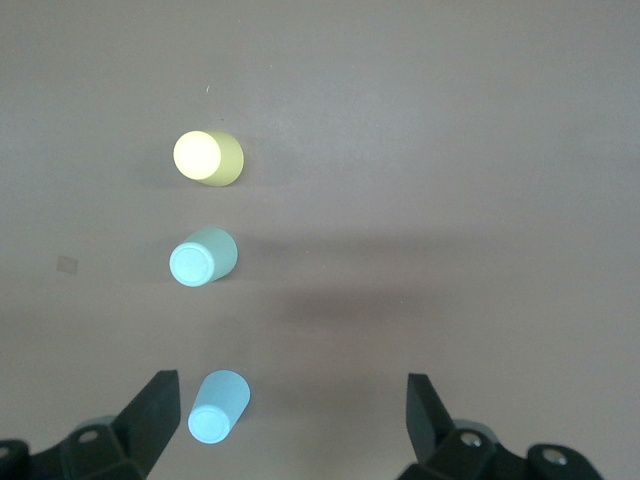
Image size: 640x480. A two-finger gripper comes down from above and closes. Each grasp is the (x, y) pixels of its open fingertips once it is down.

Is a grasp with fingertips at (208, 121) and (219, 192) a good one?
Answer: Yes

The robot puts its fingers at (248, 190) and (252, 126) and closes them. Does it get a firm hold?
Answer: No

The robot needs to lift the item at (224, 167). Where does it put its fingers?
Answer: [[205, 189], [213, 123]]

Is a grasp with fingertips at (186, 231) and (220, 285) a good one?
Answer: Yes

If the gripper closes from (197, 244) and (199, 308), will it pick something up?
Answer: No

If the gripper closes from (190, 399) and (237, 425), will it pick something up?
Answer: Yes

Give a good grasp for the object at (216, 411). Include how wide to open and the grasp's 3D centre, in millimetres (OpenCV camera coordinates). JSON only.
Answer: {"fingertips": [[190, 395], [243, 420]], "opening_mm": 84, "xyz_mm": [-150, 237, 546]}

